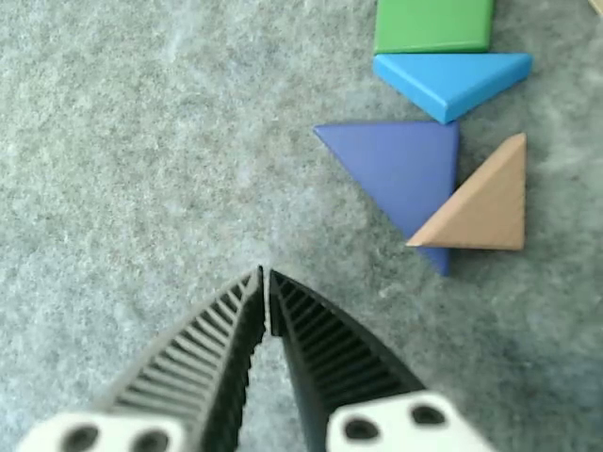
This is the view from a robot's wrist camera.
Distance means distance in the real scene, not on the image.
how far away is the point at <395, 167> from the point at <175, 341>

0.078 m

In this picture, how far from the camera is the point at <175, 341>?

0.096 m

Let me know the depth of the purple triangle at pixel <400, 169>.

0.127 m

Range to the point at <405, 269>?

0.129 m

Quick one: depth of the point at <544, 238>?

0.121 m

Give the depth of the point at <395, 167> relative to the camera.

0.127 m

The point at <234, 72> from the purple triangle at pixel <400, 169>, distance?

0.067 m

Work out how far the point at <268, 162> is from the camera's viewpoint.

0.143 m

